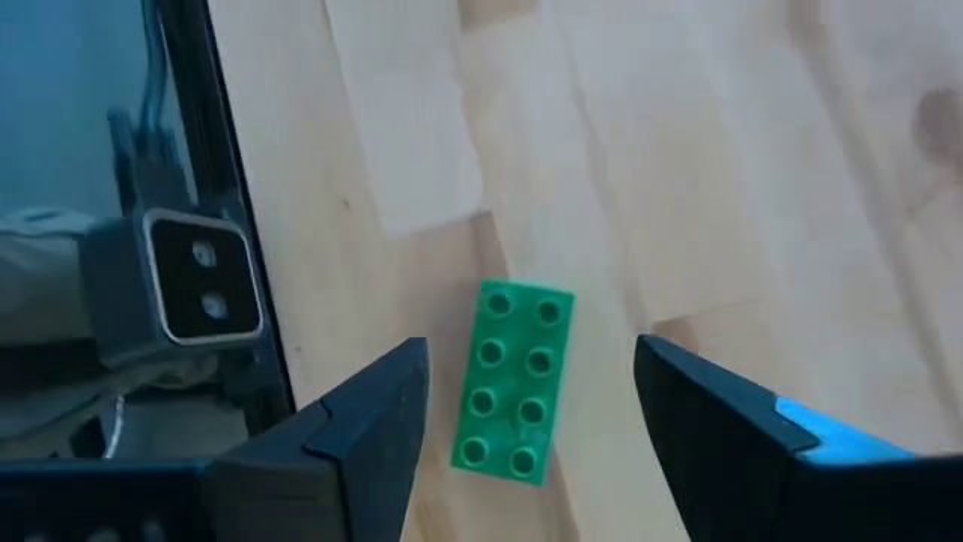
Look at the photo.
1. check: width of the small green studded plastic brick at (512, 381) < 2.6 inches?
Yes
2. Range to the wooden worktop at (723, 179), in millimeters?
174 millimeters
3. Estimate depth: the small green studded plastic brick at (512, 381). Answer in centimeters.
15.9 centimeters
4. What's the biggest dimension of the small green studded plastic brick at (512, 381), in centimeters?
6.4 centimeters
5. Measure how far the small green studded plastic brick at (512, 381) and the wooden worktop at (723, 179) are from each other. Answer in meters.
0.104 meters
